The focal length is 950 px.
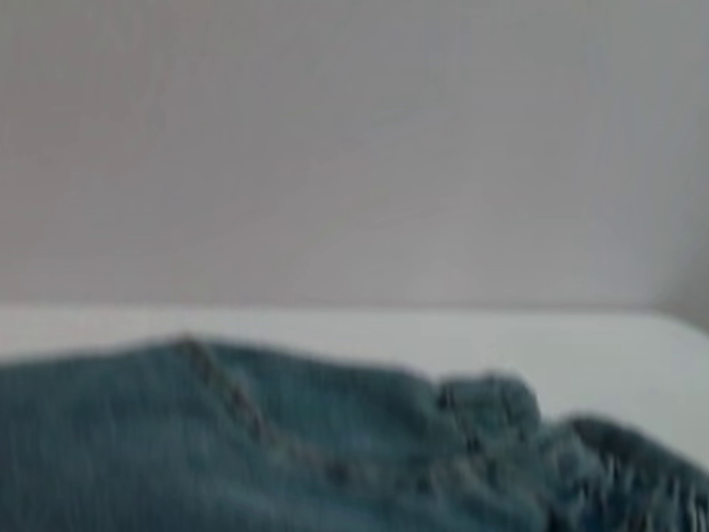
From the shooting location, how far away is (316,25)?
17.45 inches

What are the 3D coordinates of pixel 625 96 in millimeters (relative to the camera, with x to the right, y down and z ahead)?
(166, -104, 588)

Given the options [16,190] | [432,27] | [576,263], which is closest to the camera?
[16,190]

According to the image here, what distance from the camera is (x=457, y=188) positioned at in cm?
54.1

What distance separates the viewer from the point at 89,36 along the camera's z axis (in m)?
0.376

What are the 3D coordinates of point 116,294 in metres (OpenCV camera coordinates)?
(-0.105, 0.013, 0.424)

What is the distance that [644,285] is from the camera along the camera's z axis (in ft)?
2.282

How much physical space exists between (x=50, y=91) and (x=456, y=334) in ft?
0.878

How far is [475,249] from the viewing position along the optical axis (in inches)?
22.51

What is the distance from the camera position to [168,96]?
411 millimetres

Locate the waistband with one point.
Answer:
[653, 521]

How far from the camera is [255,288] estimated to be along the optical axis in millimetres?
478

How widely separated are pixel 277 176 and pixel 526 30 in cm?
16.4

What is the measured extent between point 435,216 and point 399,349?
8.6 centimetres

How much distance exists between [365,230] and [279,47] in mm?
119

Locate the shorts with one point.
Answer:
(263,521)

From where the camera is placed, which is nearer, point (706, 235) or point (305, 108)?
point (305, 108)

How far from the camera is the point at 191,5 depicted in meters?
0.403

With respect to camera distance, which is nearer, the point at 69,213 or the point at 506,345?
the point at 69,213
